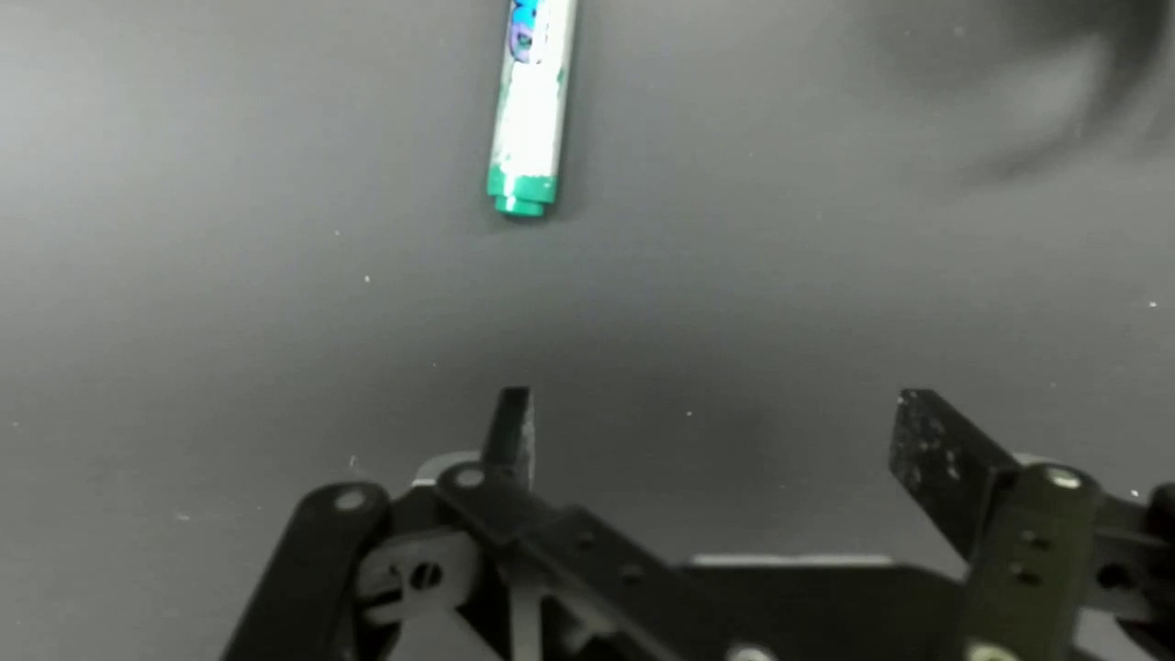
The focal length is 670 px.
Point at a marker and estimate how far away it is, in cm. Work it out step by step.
Position in the image: (534, 120)
Opposite edges: (497, 103), (564, 110)
Span in pixels = sqrt((564 - 497)**2 + (110 - 103)**2) = 67 px
Actual span ~ 1.9 cm
Distance from the camera = focal length * actual span / span in pixels = 670 * 1.9 / 67 = 19.0 cm
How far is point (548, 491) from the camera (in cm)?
22.6
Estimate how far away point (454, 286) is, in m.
0.209
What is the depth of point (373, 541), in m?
0.100
